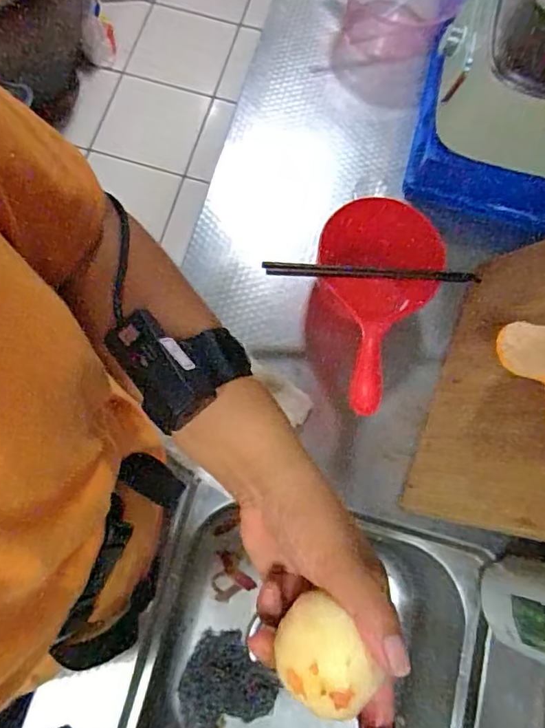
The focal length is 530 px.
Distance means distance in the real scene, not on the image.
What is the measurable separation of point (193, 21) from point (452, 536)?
69.52 inches

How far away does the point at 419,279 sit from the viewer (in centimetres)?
59.7

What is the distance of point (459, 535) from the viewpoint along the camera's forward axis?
0.627 meters

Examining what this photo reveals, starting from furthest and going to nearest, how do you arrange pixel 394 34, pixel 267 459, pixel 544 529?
1. pixel 394 34
2. pixel 544 529
3. pixel 267 459

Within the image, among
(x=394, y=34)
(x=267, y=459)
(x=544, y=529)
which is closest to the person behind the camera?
(x=267, y=459)

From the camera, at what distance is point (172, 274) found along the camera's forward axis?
33.7 centimetres

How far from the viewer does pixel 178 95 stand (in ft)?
5.344

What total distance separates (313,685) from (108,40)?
169.1cm

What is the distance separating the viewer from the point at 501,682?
59.9cm

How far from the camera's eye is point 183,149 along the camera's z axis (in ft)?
5.937

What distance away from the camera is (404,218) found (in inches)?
24.42

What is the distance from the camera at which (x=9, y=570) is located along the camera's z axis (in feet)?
0.798

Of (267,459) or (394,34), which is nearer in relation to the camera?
(267,459)

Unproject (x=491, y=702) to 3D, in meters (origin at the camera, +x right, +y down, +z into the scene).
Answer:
(0.230, 0.363, 0.598)

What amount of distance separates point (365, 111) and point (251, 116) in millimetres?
161

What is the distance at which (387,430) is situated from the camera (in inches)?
26.04

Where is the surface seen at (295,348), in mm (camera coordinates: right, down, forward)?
(22, -20, 658)

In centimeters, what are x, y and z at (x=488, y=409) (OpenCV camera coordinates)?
(22.0, 4.6, 58.2)

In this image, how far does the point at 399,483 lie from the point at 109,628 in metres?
0.358

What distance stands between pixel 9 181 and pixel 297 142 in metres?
0.578

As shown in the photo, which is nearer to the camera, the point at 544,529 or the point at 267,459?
the point at 267,459

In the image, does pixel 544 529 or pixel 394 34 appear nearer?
pixel 544 529

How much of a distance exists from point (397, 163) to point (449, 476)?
419 mm
